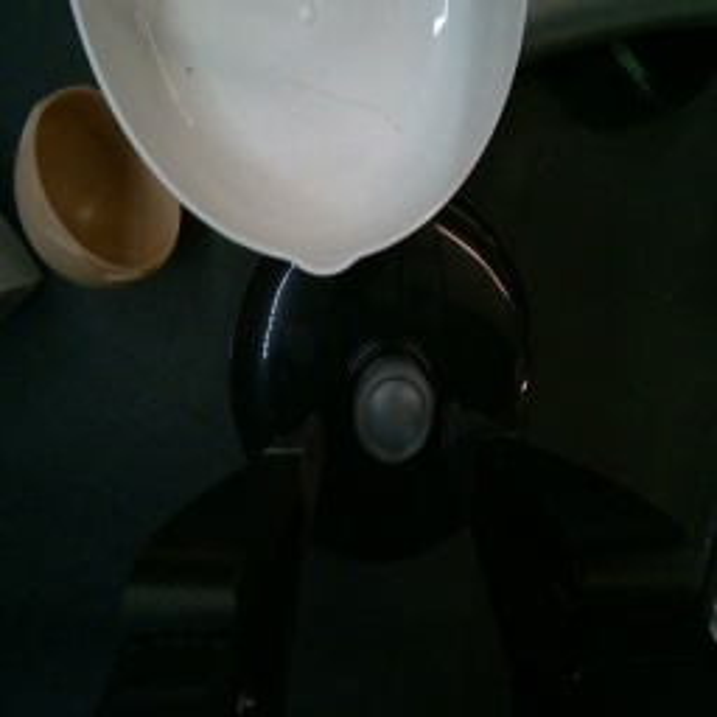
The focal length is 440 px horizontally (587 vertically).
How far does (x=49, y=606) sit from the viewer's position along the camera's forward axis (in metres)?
0.182

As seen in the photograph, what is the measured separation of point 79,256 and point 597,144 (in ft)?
0.559

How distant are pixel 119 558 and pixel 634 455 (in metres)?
0.221

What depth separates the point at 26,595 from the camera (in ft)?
0.589

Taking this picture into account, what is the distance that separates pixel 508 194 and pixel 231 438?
12.5 cm

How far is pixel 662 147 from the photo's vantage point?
16.1 cm

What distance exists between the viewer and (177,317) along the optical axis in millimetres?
159

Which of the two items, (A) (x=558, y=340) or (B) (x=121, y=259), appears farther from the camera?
(A) (x=558, y=340)

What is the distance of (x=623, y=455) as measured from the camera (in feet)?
0.623

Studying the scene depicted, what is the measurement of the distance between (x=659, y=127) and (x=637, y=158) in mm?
11

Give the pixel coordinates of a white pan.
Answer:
[295, 113]

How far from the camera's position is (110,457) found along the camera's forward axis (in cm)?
16.9

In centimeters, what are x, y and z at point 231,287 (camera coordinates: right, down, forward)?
(-4.6, -2.0, 15.8)

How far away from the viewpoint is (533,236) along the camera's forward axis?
0.539 feet

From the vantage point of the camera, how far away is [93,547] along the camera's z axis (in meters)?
0.177

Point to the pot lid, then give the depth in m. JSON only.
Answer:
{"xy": [387, 410], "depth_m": 0.142}

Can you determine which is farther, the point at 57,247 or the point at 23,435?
the point at 23,435

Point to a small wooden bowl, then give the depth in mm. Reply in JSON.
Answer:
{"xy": [85, 186], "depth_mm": 131}

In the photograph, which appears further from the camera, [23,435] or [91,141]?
[23,435]

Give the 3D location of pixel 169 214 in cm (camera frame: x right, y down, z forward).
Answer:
(-5.9, -3.4, 13.6)
